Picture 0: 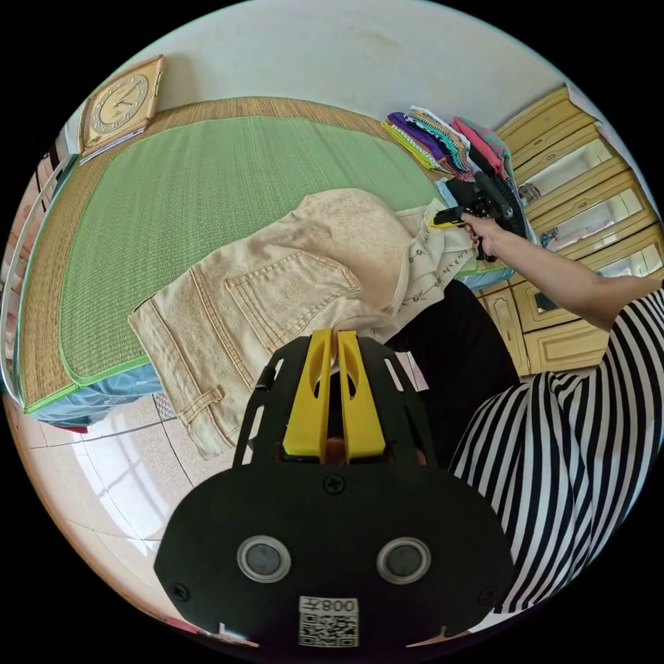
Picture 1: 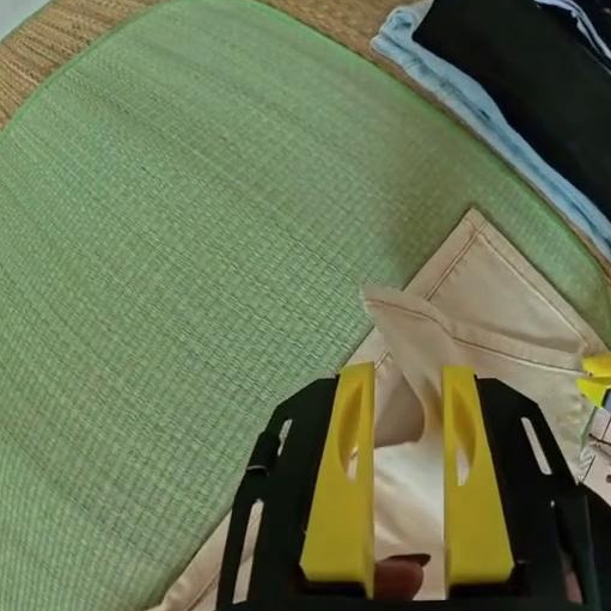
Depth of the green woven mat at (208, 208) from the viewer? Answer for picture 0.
The depth is 10.9 inches.
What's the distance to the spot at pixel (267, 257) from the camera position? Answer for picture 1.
That's 11.8 inches.
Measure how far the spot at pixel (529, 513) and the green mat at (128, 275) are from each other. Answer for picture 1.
Approximately 12.7 inches.
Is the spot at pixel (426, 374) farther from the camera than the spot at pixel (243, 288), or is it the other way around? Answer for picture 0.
The spot at pixel (426, 374) is further away.
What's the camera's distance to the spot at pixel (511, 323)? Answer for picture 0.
The camera is 49.0 inches from the spot at pixel (511, 323).
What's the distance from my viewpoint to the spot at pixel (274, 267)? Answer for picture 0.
Roughly 11.7 inches.
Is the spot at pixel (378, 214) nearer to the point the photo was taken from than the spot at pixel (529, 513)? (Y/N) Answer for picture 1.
N
